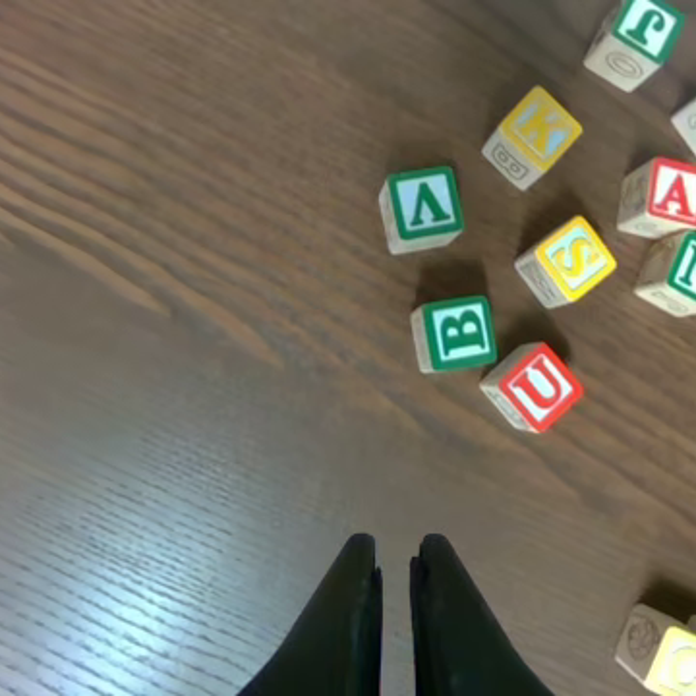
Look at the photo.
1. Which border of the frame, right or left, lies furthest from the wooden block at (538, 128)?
left
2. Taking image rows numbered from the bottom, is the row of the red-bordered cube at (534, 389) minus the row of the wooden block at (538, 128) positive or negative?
negative
